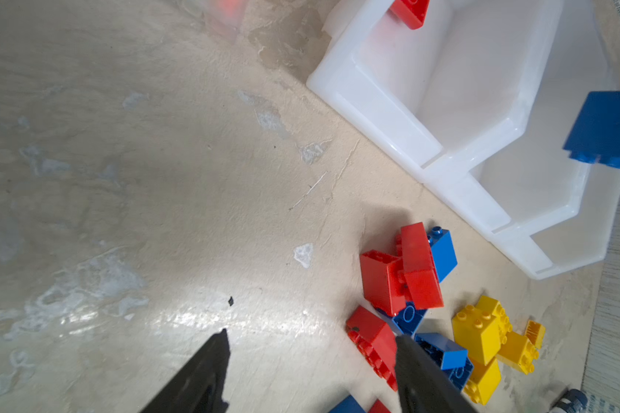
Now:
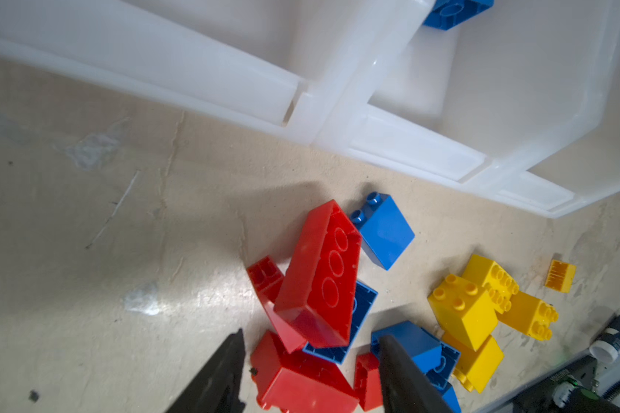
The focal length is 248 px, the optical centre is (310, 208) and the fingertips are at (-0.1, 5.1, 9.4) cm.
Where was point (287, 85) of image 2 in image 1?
[436, 149]
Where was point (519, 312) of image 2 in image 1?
[512, 347]
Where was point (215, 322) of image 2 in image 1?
[335, 286]
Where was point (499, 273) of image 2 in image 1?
[502, 311]
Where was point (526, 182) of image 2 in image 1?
[527, 245]
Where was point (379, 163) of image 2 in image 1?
[453, 207]
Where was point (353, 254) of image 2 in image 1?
[431, 260]
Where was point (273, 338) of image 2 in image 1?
[368, 309]
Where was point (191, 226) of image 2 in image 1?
[341, 215]
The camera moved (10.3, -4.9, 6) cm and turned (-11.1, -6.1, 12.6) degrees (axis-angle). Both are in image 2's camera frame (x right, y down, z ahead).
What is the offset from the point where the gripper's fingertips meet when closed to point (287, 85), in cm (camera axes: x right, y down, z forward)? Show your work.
Match in image 1: (436, 149)
Lens distortion: small
With the camera's turn undone = (436, 149) rotated by (11.1, 6.1, -12.6) degrees = (459, 55)
Shift in x = 459 − 287 = 172 px
Pixels from centre = 459 − 310 = 149 px
Depth = (focal length × move right − pixels from centre × move ahead) ÷ shift = (248 × 10.3 − 149 × 6) ÷ 172 = (2554.4 − 894) ÷ 172 = 1660.4 ÷ 172 = 9.7 cm
Right of the camera ≈ -0.9 cm
Down from the camera ≈ -4.5 cm
From the fingertips = (right, down, depth) − fingertips = (-0.9, -4.5, 9.7) − (-0.1, 5.1, 9.4) = (-0.8, -9.6, 0.3) cm
Between the fingers? no
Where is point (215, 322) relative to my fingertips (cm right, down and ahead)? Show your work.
Match in image 1: (335, 286)
Lens distortion: small
With the camera's turn undone = (335, 286) rotated by (11.1, 6.1, -12.6) degrees = (371, 227)
Shift in x = 371 − 215 = 156 px
Pixels from centre = 371 − 310 = 61 px
Depth = (focal length × move right − pixels from centre × move ahead) ÷ shift = (248 × 10.3 − 61 × 6) ÷ 156 = (2554.4 − 366) ÷ 156 = 2188.4 ÷ 156 = 14.0 cm
Right of the camera ≈ -5.4 cm
Down from the camera ≈ 6.0 cm
From the fingertips = (right, down, depth) − fingertips = (-5.4, 6.0, 14.0) − (-0.1, 5.1, 9.4) = (-5.3, 0.9, 4.6) cm
Between the fingers? no
